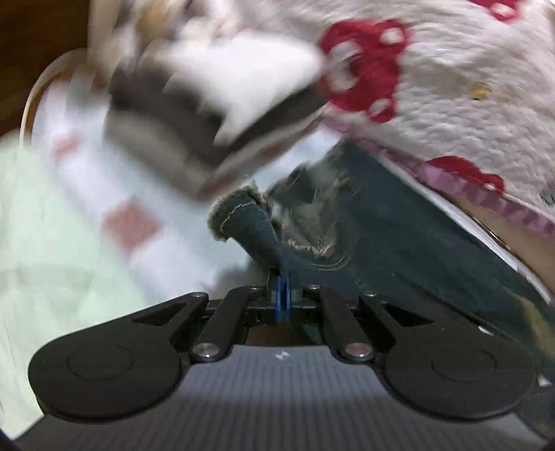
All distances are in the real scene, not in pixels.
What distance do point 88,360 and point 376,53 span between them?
58.8cm

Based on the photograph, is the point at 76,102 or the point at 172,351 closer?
the point at 172,351

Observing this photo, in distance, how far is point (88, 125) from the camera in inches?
15.98

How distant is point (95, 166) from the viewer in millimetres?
338

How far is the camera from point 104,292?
20.4 centimetres

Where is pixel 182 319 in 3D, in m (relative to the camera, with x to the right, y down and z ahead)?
(-0.031, 0.034, 0.073)

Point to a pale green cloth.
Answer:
(52, 243)

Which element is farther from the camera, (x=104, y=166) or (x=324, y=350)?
(x=104, y=166)

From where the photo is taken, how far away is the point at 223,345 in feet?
0.201

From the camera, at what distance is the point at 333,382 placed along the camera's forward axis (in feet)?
0.158

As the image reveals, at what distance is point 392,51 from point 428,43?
7.9 centimetres

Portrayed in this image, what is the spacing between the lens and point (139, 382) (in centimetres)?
4.3

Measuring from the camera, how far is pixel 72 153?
343mm

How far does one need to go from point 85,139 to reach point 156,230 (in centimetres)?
28.7

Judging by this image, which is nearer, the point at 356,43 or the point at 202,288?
the point at 202,288

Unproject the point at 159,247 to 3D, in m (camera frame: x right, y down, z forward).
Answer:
(-0.140, 0.039, 0.275)

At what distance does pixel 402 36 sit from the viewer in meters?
0.386

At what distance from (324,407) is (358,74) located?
566 millimetres
